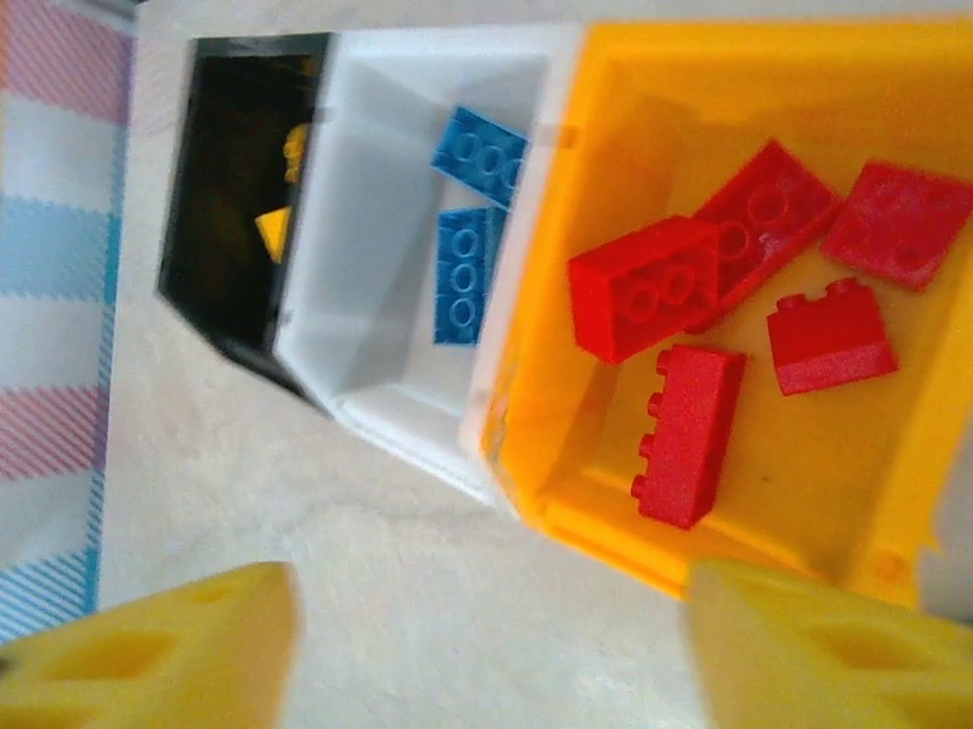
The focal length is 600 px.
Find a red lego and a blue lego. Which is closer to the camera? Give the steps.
Red lego: at (694, 406), depth ≈ 20.6 cm
Blue lego: at (478, 152), depth ≈ 27.0 cm
Depths: 20.6 < 27.0
Closer: red lego
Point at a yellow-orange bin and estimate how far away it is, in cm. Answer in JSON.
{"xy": [836, 471], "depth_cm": 20.7}
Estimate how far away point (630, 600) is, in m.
0.256
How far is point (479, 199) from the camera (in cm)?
29.6
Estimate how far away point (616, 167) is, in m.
0.199
